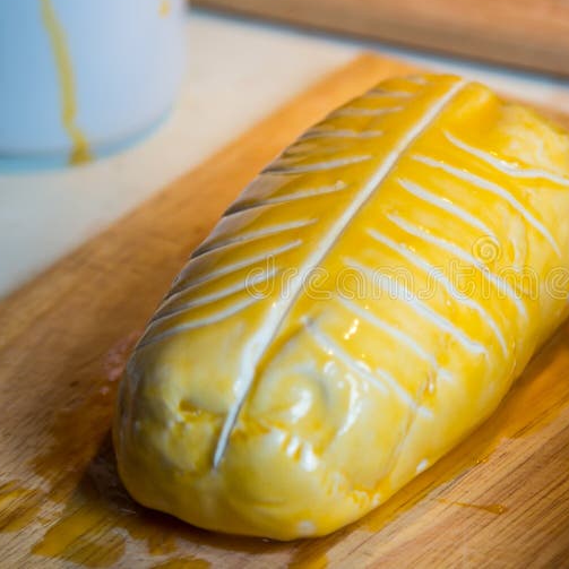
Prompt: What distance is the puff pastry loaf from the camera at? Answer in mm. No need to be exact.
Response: 497 mm.

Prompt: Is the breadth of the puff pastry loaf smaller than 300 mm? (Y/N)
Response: Y.

